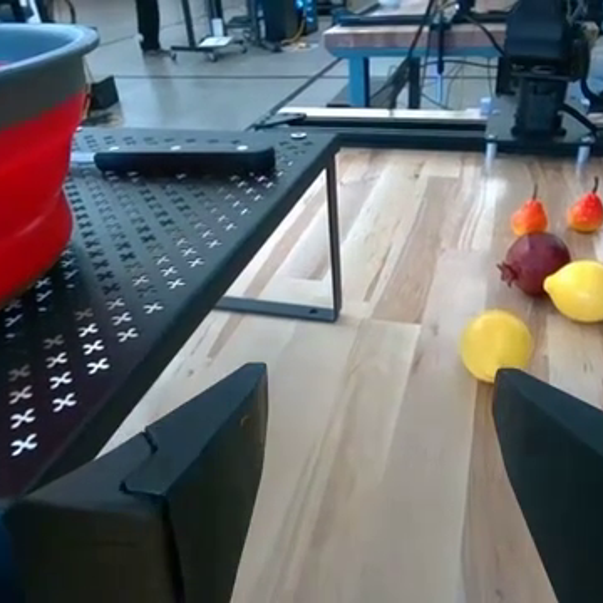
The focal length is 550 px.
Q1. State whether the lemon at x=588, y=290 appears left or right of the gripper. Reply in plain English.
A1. In this image, the lemon at x=588, y=290 sits on the gripper's right.

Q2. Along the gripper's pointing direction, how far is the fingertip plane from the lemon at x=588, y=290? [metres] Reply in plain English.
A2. The forward offset of the lemon at x=588, y=290 from the gripper's fingertips along the approach axis is 0.257 metres.

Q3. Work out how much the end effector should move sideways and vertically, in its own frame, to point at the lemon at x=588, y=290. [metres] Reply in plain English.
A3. Aligning the claw with the lemon at x=588, y=290 in gripper coordinates takes 0.162 metres to the right and 0.061 metres down.

